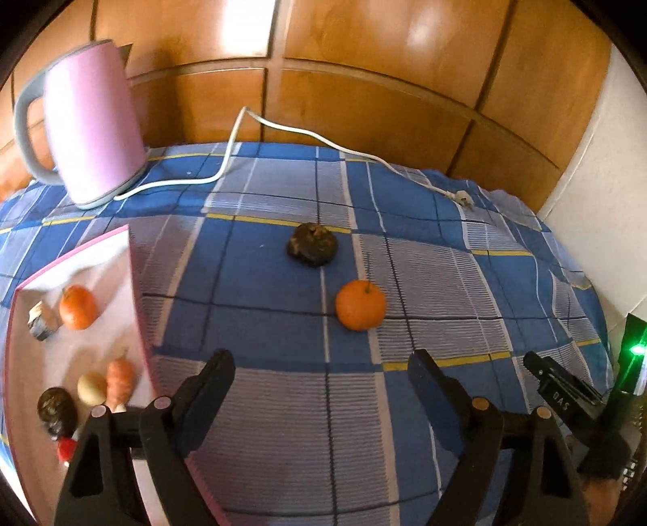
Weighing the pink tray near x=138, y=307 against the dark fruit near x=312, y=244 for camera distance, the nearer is the pink tray.
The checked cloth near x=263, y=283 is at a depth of 21 centimeters.
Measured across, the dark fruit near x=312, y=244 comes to 5 centimeters.
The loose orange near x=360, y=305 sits 18 centimeters from the camera.
